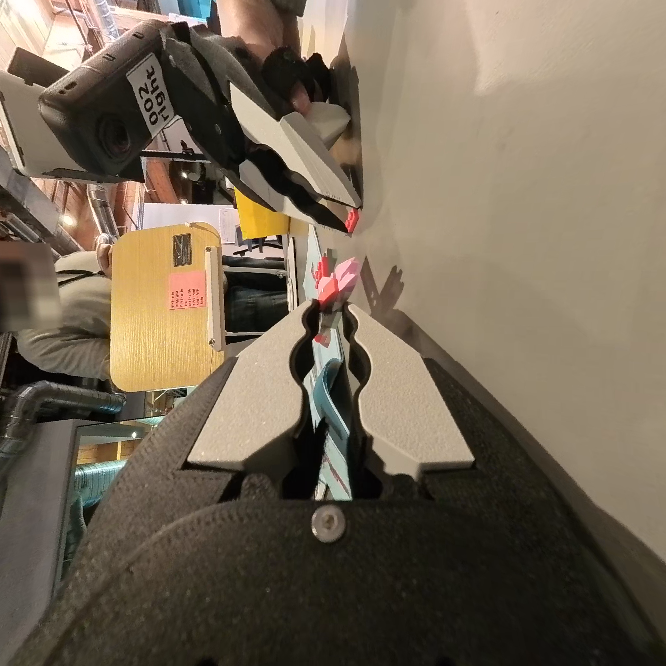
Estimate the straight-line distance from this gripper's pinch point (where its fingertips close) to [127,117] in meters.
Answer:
0.181

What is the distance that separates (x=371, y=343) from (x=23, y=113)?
1019mm

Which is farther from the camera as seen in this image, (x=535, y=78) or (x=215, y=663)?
(x=535, y=78)

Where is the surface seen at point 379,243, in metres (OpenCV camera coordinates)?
(0.026, -0.050, 0.157)

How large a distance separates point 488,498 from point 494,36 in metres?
0.117

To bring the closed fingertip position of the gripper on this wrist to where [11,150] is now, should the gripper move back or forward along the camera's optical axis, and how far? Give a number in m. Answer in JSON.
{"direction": "forward", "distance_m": 0.475}

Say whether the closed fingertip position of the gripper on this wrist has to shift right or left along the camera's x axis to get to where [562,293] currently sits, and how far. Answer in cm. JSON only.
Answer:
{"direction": "right", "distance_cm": 5.2}

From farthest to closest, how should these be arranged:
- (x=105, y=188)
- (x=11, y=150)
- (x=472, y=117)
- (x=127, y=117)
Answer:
(x=105, y=188)
(x=11, y=150)
(x=127, y=117)
(x=472, y=117)

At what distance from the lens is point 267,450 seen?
0.218ft

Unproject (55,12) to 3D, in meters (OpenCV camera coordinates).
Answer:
(-4.018, -4.641, 4.048)

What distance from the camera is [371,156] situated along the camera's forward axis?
0.160 meters

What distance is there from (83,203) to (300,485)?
225.62 inches

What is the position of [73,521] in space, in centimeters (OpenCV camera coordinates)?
(-257.6, 187.0, 277.2)

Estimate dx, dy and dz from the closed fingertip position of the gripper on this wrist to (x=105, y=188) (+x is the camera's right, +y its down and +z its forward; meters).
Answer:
(-3.020, -1.907, 3.565)

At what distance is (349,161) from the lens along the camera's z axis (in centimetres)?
19.9

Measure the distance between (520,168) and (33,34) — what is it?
6.575 metres

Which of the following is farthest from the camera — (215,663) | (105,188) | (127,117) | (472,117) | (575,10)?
(105,188)

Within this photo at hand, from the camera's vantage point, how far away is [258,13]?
0.599ft

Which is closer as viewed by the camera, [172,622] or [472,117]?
[172,622]

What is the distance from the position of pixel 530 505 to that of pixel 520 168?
0.079m

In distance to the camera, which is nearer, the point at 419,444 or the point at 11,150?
the point at 419,444

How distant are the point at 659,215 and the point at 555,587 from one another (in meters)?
0.063

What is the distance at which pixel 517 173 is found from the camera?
0.237ft

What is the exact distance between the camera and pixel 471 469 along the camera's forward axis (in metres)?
0.063

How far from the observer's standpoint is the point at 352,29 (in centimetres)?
17.6

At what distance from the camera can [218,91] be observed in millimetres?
175

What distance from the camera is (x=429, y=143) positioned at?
0.353 feet
